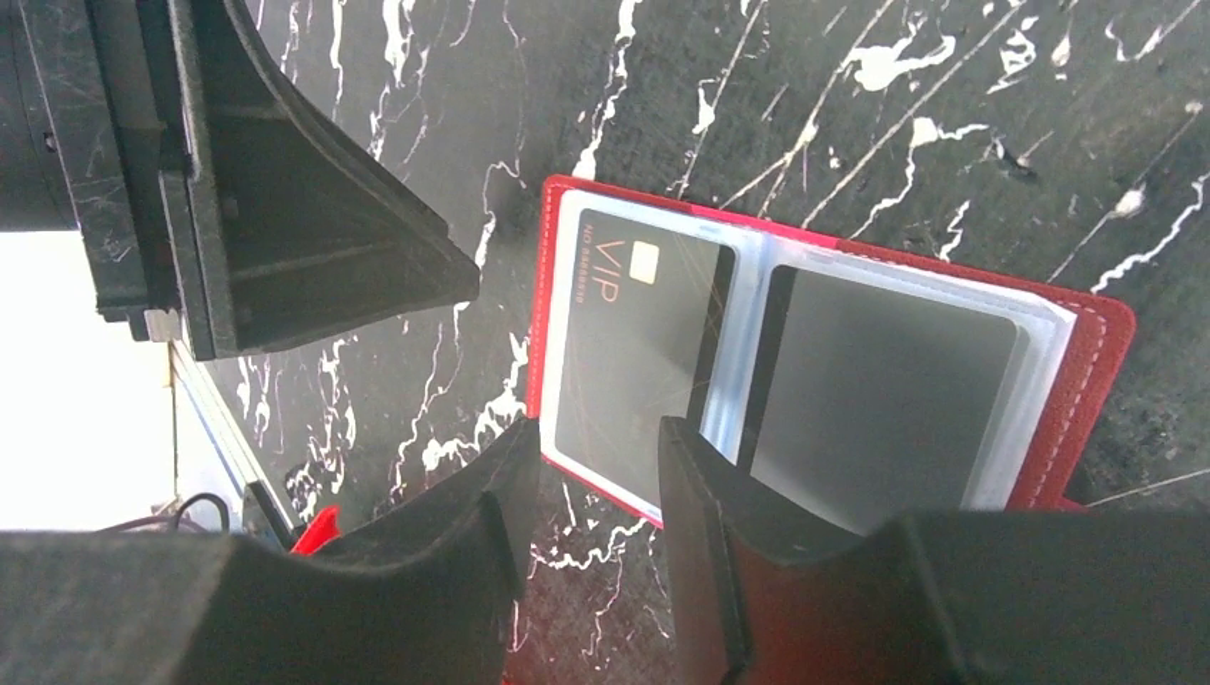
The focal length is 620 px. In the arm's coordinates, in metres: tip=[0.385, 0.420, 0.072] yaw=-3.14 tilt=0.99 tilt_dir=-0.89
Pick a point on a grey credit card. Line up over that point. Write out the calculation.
Grey credit card: pixel (652, 274)
Going straight down, the gripper lands at: (693, 398)
Error right in the picture ≈ -0.013 m
Error up in the picture ≈ 0.035 m
Picture right, in the arm's axes = (cos(yaw), sin(yaw)) = (cos(-3.14), sin(-3.14)) = (-1.000, -0.002)
Picture up, in the arm's axes = (-sin(yaw), cos(yaw)) = (0.002, -1.000)
Move = error right × picture right + error up × picture up = -0.013 × (-1.000, -0.002) + 0.035 × (0.002, -1.000) = (0.013, -0.035) m
Target = tip + move = (0.385, 0.420) + (0.013, -0.035) = (0.398, 0.385) m
Length of the move = √(0.013² + (-0.035)²) = 0.037 m
Lined up to begin with (within 0.02 m)? 0.037 ≥ 0.02, so no
